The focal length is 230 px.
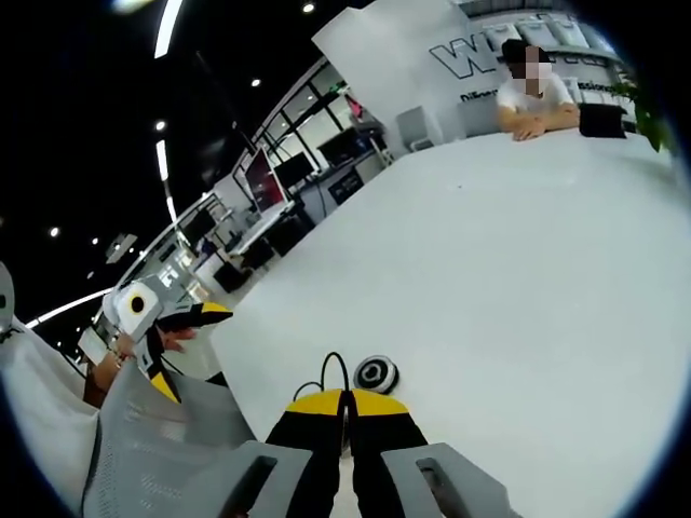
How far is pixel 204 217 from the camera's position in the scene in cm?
312.9

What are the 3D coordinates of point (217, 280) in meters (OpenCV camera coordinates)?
(-2.196, 0.063, 3.413)

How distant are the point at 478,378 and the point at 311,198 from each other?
7.050 feet

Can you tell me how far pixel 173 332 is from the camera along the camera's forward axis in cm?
28.0

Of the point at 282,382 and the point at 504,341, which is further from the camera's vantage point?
the point at 282,382

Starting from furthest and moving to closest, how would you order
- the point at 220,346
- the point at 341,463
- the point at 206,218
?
the point at 206,218
the point at 220,346
the point at 341,463

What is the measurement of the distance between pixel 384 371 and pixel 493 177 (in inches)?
18.56

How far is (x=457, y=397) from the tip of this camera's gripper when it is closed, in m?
0.098

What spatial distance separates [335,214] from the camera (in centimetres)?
77.4

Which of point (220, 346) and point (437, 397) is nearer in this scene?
point (437, 397)

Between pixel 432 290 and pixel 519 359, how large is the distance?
140 millimetres

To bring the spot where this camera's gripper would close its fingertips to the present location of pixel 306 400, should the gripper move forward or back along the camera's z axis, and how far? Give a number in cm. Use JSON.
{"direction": "back", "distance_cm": 4.2}

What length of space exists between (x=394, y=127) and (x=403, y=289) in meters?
2.406

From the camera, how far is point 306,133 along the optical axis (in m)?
3.506

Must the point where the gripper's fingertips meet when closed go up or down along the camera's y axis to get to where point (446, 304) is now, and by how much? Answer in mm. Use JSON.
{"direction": "up", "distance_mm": 30}

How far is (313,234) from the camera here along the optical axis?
711 millimetres

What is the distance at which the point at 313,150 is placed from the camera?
369.4cm

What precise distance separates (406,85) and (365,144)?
0.861m

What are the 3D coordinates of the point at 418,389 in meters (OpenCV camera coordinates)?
(0.063, 0.100, 0.179)

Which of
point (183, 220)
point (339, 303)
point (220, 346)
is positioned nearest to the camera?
point (339, 303)

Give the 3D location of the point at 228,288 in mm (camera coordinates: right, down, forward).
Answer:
(-2038, 212, 3525)

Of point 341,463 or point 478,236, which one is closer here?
point 341,463

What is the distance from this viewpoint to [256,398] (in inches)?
10.52

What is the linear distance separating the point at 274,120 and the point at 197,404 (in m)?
4.768

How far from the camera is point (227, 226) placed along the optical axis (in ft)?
14.837

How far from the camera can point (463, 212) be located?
359 mm

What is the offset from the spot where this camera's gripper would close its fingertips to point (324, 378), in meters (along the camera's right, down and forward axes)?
(-0.031, 0.056, 0.119)
